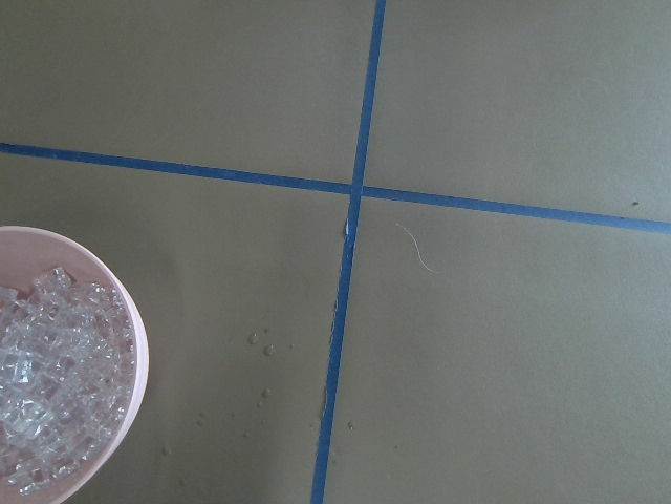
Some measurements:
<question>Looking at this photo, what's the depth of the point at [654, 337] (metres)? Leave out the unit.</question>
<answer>0.428</answer>
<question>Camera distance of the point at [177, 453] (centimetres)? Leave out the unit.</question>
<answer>40.6</answer>
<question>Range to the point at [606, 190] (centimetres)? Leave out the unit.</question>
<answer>45.7</answer>
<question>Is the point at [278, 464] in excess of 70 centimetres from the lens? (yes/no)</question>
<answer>no</answer>
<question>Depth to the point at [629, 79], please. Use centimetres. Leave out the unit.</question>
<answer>48.2</answer>
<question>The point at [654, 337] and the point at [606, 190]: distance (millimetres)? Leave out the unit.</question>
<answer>139</answer>
